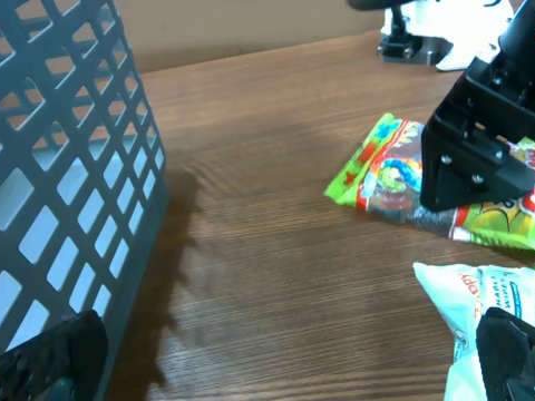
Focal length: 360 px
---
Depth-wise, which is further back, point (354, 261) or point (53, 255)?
Point (354, 261)

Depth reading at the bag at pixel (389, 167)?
293 mm

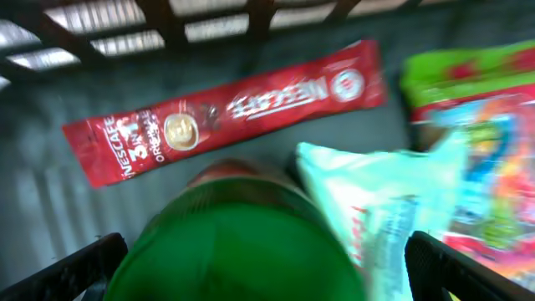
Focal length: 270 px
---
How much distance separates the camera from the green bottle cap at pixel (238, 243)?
59 mm

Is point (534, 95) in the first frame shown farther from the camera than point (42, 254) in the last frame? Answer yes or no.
Yes

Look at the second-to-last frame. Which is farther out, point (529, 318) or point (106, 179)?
Point (106, 179)

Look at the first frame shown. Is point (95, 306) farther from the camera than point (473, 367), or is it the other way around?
Point (95, 306)

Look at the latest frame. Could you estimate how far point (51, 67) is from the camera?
124 mm

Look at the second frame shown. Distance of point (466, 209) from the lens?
140 mm

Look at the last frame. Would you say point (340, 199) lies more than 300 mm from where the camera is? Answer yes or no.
No

